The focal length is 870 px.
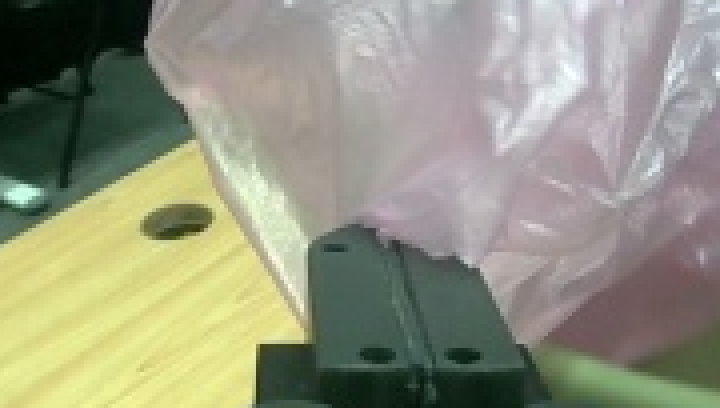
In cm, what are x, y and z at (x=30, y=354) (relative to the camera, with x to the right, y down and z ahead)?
(-18.4, 8.3, 46.8)

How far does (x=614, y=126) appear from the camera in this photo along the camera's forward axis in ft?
0.447

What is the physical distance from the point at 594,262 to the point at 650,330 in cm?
4.1

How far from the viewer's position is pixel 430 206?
0.415 feet

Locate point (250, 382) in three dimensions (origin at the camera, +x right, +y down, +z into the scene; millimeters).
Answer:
(-57, 92, 439)

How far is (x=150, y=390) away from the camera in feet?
1.433

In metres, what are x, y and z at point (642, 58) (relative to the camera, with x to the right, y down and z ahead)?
(0.046, -0.024, 0.149)

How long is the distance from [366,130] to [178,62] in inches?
1.96

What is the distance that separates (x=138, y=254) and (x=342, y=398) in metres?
0.492

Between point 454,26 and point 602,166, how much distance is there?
0.101ft

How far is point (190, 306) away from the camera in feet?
1.644

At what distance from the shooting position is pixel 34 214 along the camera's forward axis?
193.9 cm

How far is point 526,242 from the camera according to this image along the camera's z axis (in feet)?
0.432

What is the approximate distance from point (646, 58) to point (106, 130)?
224.5 centimetres

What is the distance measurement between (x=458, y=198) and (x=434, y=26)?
0.089 ft

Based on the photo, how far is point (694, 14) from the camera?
155mm

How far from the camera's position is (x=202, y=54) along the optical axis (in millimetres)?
159

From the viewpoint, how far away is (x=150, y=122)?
2.287m
